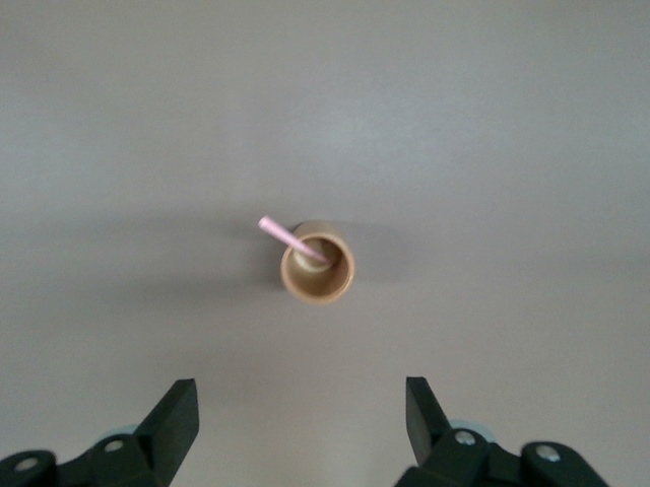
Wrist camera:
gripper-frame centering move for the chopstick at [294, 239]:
0.021 m to the left; 0.037 m up.
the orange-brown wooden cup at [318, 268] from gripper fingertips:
0.385 m.
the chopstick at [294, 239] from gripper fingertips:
0.252 m.
